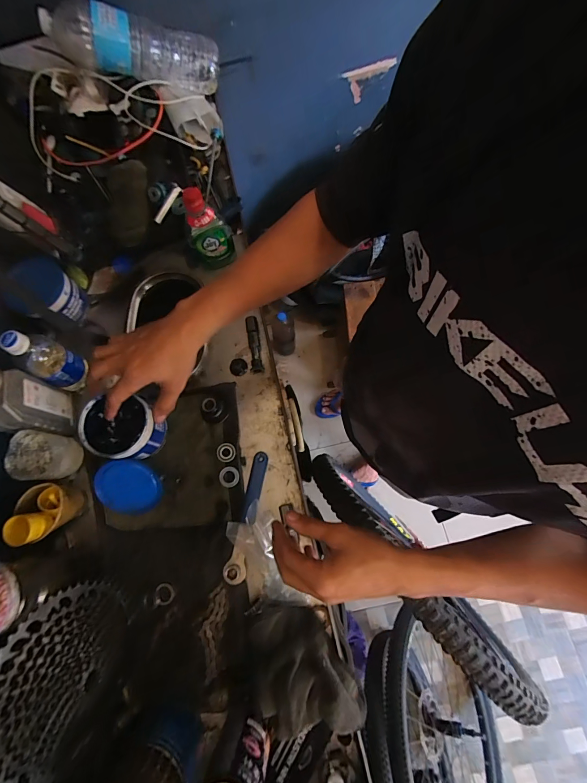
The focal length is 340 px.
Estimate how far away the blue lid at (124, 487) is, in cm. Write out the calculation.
Opposite edges: (93, 487), (163, 487)
Real span ≈ 11.0 cm
Span in pixels = 163 - 93 = 70 px
Distance from the camera = focal length * real span / span in pixels = 340 * 11.0 / 70 = 53.4 cm
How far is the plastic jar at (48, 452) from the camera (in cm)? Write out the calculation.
Opposite edges: (4, 455), (84, 455)
Real span ≈ 12.7 cm
Span in pixels = 84 - 4 = 80 px
Distance from the camera = focal length * real span / span in pixels = 340 * 12.7 / 80 = 54.0 cm
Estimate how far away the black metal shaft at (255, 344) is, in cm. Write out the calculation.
Opposite edges: (251, 315), (258, 373)
Real span ≈ 10.3 cm
Span in pixels = sqrt((258 - 251)^2 + (373 - 315)^2) = 58 px
Distance from the camera = focal length * real span / span in pixels = 340 * 10.3 / 58 = 60.4 cm
